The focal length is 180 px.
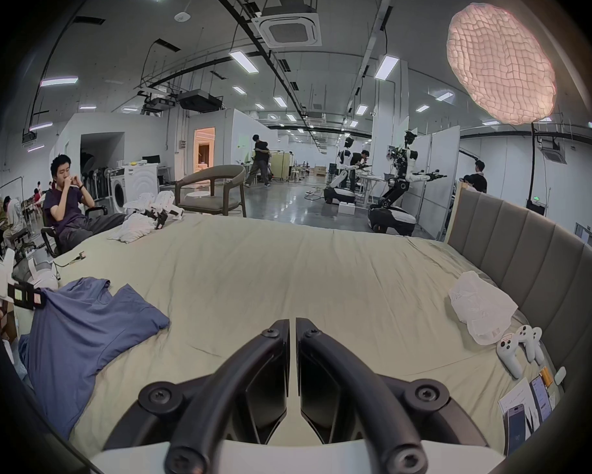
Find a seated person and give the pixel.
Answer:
(68, 206)

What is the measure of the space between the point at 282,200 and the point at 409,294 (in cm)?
396.5

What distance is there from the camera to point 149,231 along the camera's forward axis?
70.6cm

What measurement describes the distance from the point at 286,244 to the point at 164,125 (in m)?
8.539

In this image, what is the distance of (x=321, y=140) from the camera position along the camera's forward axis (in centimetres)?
688.7

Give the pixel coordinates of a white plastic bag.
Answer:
(480, 305)

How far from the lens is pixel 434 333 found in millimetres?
313

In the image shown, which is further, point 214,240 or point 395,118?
point 395,118

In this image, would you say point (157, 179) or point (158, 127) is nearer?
point (157, 179)

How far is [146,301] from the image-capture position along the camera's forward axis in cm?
33.4

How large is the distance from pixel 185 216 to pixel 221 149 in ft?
22.013

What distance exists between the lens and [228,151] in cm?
632.5

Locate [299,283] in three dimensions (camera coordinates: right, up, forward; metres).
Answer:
(0.010, -0.126, 0.489)

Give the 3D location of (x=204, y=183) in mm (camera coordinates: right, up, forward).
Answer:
(-3353, 1989, 6095)

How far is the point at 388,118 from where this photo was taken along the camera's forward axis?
180.27 inches

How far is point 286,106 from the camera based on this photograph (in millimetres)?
6511

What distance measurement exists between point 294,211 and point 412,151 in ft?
7.256

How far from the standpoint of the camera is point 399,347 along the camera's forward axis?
0.959 ft

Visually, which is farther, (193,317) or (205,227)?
(205,227)
